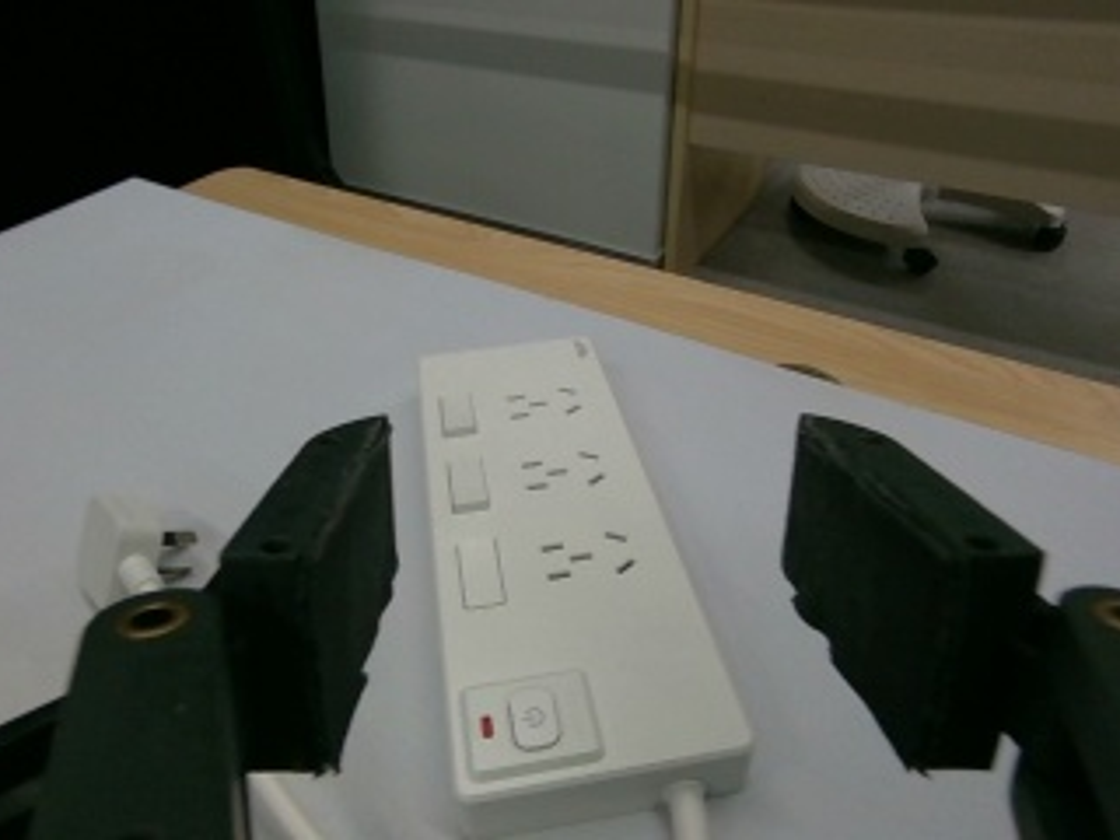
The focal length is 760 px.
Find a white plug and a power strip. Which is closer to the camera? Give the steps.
White plug: pixel (124, 537), depth ≈ 26.8 cm
Power strip: pixel (593, 705), depth ≈ 22.3 cm
Depths: 22.3 < 26.8
Closer: power strip
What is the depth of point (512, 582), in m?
0.259
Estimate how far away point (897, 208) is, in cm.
166.6
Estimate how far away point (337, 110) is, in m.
1.782
